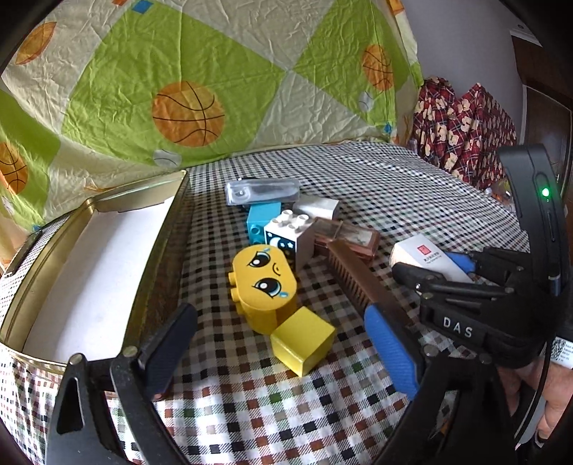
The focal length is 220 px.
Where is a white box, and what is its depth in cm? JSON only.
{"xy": [317, 207], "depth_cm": 23.3}
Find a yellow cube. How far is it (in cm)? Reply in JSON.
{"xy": [303, 339], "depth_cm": 10.6}
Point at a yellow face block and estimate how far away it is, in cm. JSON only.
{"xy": [263, 293], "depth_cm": 13.0}
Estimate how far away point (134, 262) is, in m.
0.195
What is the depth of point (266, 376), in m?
0.115
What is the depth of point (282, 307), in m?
0.123
